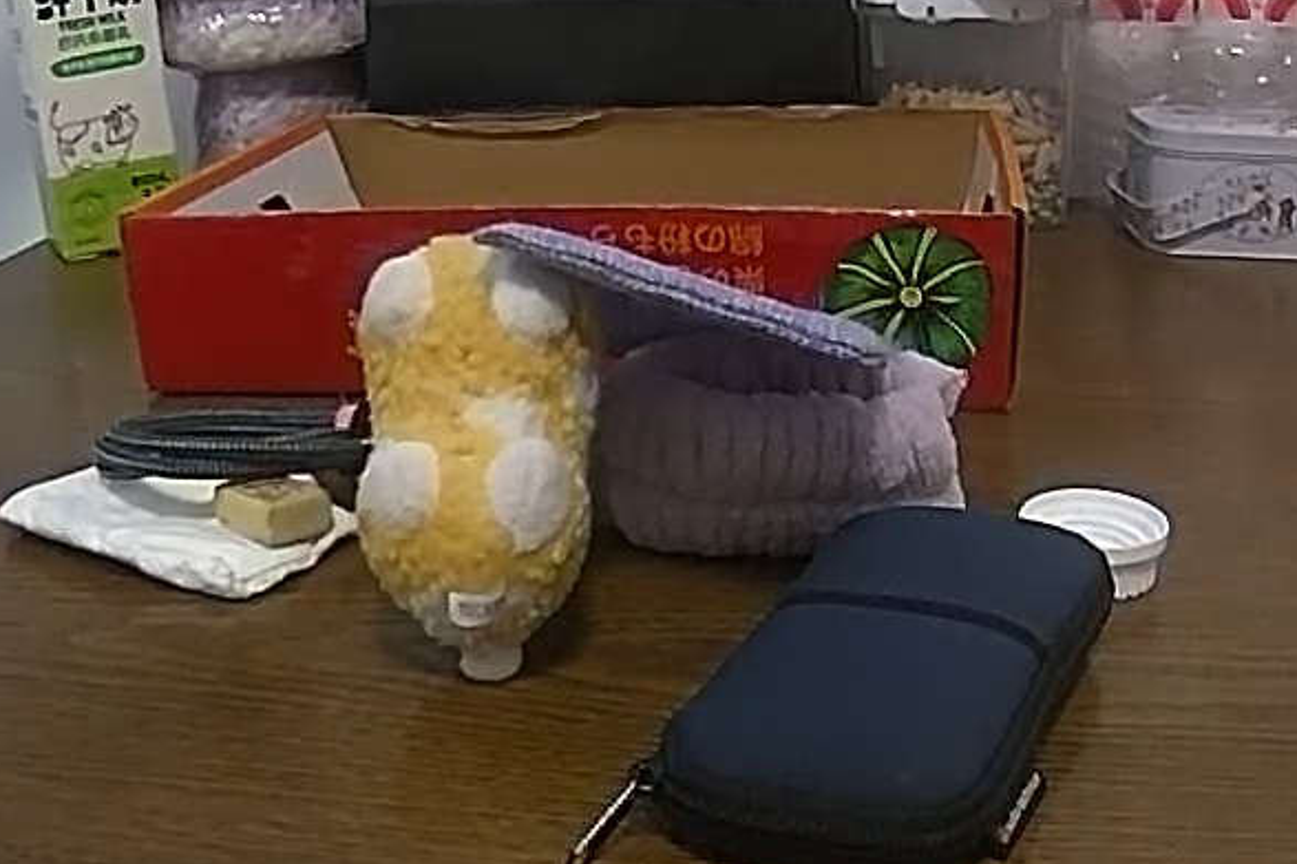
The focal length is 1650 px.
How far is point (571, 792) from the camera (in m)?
0.357
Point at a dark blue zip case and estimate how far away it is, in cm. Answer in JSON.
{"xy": [891, 699], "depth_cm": 33.0}
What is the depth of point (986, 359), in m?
0.540
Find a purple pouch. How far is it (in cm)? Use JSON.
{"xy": [758, 423], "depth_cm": 42.3}
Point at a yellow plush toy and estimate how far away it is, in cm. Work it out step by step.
Pixel: (476, 456)
Edges: (476, 237), (476, 681)
Span in pixels = 681 − 237 = 444 px
True span ≈ 10.8 cm
Distance = focal length × true span ÷ span in pixels = 1650 × 10.8 ÷ 444 = 40.1 cm
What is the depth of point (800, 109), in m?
0.744
